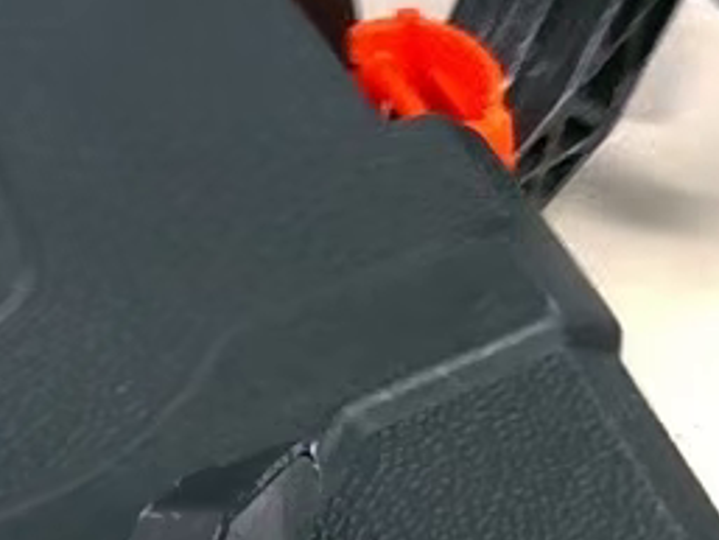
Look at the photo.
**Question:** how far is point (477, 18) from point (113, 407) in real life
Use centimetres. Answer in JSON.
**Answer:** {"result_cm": 10.8}

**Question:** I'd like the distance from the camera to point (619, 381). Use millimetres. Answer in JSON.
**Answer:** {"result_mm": 130}

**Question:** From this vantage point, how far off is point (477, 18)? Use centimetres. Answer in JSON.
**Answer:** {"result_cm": 20.2}

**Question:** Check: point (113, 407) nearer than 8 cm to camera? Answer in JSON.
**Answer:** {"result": false}

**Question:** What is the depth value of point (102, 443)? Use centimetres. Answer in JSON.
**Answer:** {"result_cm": 12.3}

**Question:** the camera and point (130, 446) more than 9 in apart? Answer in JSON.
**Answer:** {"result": false}

